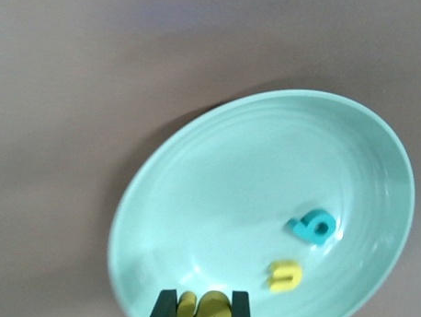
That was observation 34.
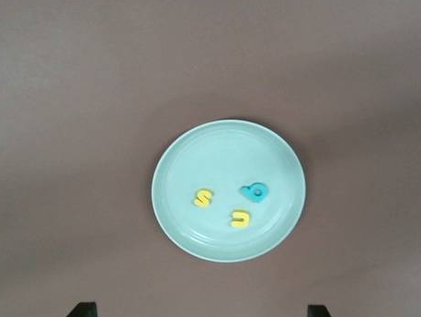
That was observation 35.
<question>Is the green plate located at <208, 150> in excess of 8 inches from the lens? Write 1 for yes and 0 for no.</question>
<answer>1</answer>
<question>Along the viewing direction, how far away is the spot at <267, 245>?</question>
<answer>Approx. 19.1 inches</answer>
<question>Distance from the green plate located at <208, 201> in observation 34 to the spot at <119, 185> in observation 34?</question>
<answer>Approx. 2.1 inches</answer>
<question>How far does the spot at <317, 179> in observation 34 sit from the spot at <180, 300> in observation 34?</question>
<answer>Approx. 5.0 inches</answer>
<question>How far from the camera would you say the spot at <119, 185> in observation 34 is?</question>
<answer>Approx. 8.3 inches</answer>
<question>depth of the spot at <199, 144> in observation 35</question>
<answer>Approx. 18.1 inches</answer>
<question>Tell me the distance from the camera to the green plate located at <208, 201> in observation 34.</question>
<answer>Approx. 8.8 inches</answer>
